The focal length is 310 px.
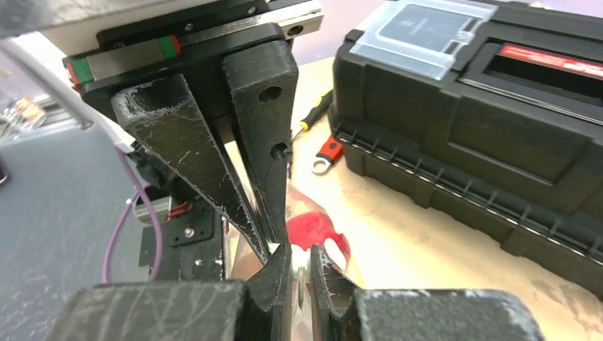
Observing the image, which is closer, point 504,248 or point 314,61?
point 504,248

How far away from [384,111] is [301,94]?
31.1 centimetres

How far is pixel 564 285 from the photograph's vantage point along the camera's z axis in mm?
353

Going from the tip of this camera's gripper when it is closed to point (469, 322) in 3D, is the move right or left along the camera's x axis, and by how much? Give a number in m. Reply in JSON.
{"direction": "right", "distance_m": 0.019}

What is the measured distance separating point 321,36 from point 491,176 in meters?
0.486

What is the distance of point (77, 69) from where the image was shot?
0.280ft

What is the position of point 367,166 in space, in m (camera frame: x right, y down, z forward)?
(0.089, -0.011, 0.454)

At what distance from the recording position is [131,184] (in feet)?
1.810

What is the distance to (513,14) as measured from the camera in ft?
1.057

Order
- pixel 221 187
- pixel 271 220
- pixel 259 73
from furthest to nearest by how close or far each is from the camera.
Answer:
1. pixel 271 220
2. pixel 221 187
3. pixel 259 73

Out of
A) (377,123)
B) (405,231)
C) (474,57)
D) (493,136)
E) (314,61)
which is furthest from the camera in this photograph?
(314,61)

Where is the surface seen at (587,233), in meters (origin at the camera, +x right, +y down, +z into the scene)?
(0.247, 0.052, 0.268)

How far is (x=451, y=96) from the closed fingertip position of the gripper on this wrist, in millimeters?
213

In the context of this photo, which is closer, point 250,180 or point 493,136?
point 250,180

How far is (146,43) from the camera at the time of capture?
8.8cm

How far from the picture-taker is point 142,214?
0.499 meters

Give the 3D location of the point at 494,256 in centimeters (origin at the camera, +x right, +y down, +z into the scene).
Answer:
(23.5, 10.4, 38.4)

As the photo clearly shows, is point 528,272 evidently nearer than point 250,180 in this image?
No

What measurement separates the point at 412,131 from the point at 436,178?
0.058m

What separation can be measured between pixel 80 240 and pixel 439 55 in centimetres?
58.5

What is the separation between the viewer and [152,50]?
8.9cm

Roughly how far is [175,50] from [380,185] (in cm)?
41.3

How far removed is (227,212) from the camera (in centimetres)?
13.6

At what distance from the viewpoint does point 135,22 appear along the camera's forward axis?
0.085 m

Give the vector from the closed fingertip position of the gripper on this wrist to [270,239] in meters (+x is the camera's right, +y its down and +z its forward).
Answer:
(-0.016, -0.003, 0.010)

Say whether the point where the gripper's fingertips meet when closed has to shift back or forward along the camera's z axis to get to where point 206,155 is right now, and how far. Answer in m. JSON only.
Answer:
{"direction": "back", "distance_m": 0.034}

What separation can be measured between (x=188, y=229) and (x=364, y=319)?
18.60 inches
